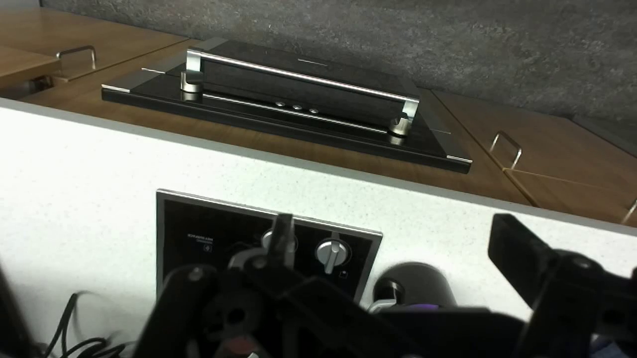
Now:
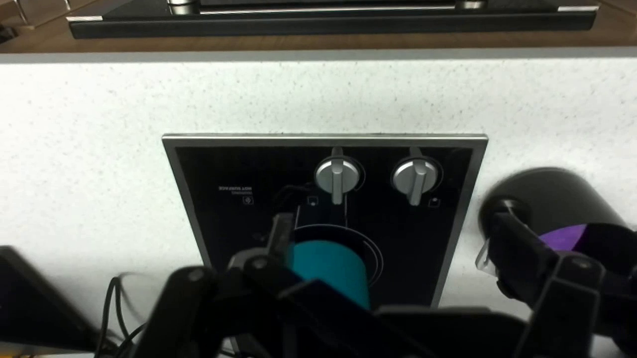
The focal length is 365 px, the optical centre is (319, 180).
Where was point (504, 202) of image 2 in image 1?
[391, 283]
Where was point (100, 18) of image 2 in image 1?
[128, 90]
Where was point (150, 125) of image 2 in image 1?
[150, 180]
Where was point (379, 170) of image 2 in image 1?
[308, 243]
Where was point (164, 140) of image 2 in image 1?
[158, 192]
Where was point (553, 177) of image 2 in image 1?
[424, 270]
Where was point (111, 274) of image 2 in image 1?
[72, 290]
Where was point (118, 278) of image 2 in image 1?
[76, 295]
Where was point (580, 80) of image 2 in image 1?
[439, 210]
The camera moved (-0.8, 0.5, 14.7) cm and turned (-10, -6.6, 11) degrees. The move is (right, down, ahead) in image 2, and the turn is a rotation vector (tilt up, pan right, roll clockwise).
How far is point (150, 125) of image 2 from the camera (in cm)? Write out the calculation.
Same point in image 1: (150, 180)
Lens distortion: small
Corrected for the turn = (150, 180) rotated by (10, 6.6, -11) degrees = (194, 145)
Disparity in x = 194 − 150 = 44 px
Pixels from centre = 194 − 319 = -125 px
Depth = (focal length × move right − pixels from centre × move ahead) ÷ disparity = (365 × (-0.8) − (-125) × 14.7) ÷ 44 = (-292 − (-1837.5)) ÷ 44 = 1545.5 ÷ 44 = 35.1 cm
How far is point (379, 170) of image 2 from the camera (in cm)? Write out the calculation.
Same point in image 1: (308, 243)
Lens distortion: small
Corrected for the turn = (308, 243) rotated by (10, 6.6, -11) degrees = (356, 176)
Disparity in x = 356 − 379 = -23 px
Pixels from centre = 356 − 319 = 37 px
Depth = (focal length × move right − pixels from centre × move ahead) ÷ disparity = (365 × (-0.8) − 37 × 14.7) ÷ (-23) = (-292 − 543.9) ÷ (-23) = -835.9 ÷ (-23) = 36.3 cm
